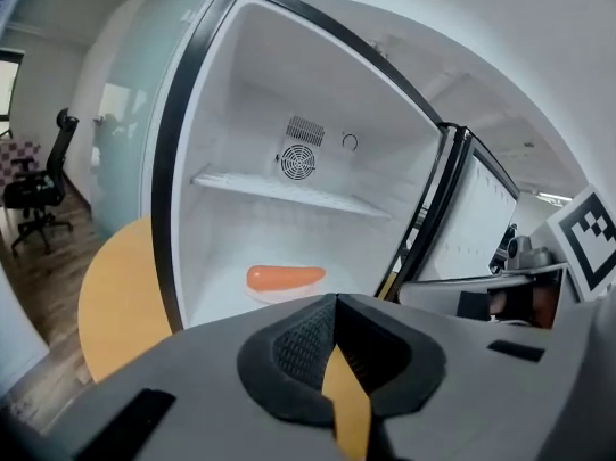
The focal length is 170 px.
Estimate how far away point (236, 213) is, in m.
0.356
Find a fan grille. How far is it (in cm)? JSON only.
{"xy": [296, 163], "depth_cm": 38.1}
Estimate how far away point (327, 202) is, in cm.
26.8
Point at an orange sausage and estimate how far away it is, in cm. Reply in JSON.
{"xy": [284, 278], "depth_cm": 32.0}
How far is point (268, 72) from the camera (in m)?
0.220
